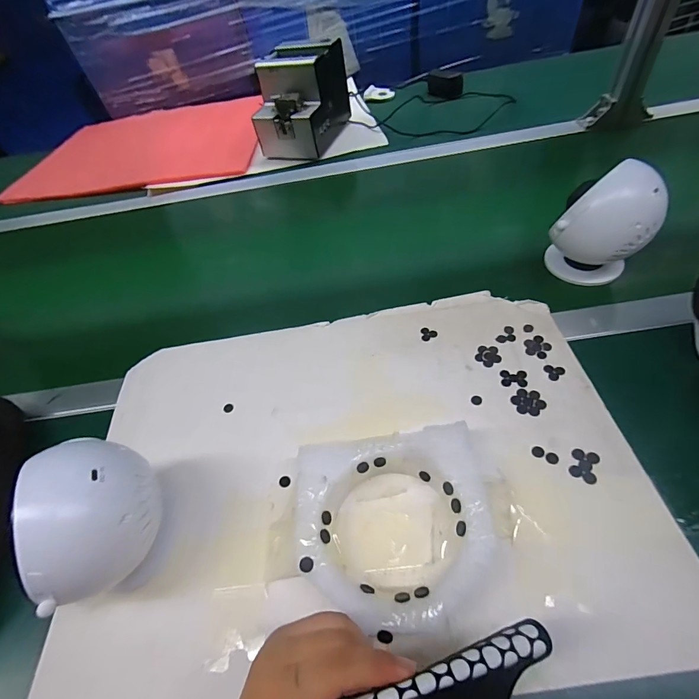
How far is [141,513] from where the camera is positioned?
0.892 ft

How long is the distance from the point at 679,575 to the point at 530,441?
12.8 cm

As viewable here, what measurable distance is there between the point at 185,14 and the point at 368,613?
118.1 centimetres

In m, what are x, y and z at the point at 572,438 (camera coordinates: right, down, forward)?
(0.199, 0.079, 0.340)

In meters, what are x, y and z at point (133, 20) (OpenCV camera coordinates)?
(-0.487, -0.742, 0.861)

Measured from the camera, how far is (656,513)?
11.66 inches

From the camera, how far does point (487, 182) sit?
1.161 m

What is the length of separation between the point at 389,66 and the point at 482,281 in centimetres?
69.7

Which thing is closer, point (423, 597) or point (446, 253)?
point (423, 597)

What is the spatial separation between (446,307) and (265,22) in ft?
2.989

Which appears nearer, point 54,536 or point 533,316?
point 54,536

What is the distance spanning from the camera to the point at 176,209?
102.6cm

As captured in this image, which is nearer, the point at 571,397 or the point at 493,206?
the point at 571,397

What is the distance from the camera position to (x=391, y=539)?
0.307 metres

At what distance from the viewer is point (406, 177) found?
1167 millimetres

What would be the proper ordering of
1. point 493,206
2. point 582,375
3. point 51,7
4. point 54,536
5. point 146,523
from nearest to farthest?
point 54,536, point 146,523, point 582,375, point 51,7, point 493,206

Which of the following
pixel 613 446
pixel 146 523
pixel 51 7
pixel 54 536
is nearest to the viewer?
pixel 54 536

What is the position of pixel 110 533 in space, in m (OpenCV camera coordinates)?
(-0.158, 0.122, 0.252)

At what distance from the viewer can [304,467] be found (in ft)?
1.037

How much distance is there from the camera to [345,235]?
4.092 ft

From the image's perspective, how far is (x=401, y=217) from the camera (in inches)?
48.77

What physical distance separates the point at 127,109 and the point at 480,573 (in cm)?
126.1

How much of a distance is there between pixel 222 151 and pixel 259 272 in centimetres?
36.5
